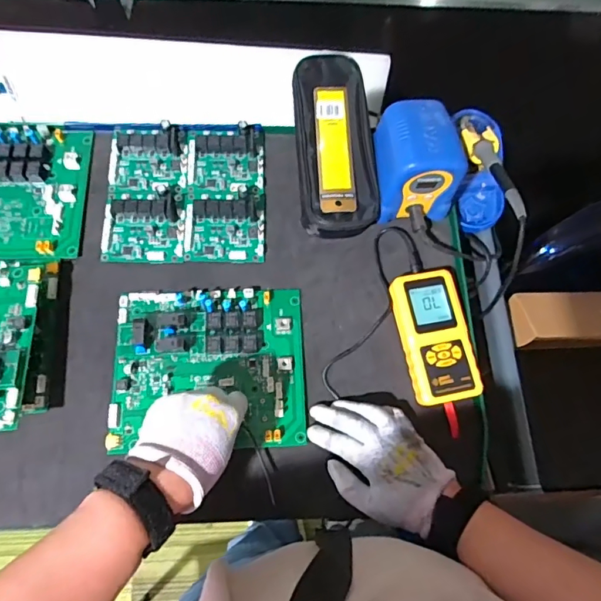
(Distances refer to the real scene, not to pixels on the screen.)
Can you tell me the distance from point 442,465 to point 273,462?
169mm

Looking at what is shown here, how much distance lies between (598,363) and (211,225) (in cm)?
72.2

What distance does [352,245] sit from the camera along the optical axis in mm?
563

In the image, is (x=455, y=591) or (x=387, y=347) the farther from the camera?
(x=387, y=347)

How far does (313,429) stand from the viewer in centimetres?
48.5

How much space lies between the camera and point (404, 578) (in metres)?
0.35

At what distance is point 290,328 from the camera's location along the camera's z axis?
52.1 centimetres

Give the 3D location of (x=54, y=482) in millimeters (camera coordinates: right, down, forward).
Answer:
(-244, 180, 460)

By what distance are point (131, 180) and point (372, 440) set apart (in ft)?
1.35

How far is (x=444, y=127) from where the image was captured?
500 millimetres

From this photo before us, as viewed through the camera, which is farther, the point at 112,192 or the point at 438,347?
the point at 112,192

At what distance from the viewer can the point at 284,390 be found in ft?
1.62

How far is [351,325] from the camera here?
533 millimetres

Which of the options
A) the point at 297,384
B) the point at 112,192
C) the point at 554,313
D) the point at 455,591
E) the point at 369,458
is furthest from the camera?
the point at 554,313

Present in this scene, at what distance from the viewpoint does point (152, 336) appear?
51.0cm

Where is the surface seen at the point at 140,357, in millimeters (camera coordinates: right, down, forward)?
(-173, 62, 501)

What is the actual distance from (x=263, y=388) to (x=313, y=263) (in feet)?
0.53

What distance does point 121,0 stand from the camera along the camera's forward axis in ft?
2.48

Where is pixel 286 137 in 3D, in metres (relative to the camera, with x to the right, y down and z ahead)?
(-0.018, -0.214, 0.608)

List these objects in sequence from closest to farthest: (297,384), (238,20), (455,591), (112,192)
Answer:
(455,591) < (297,384) < (112,192) < (238,20)

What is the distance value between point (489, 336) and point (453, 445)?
162 mm

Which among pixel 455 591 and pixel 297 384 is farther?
pixel 297 384

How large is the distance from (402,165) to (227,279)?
0.762ft
